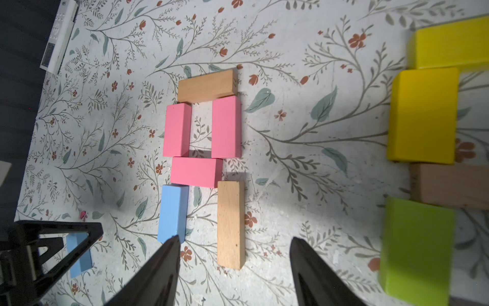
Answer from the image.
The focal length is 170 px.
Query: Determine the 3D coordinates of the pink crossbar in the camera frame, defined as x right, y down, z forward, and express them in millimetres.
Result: (-44, 23, 188)
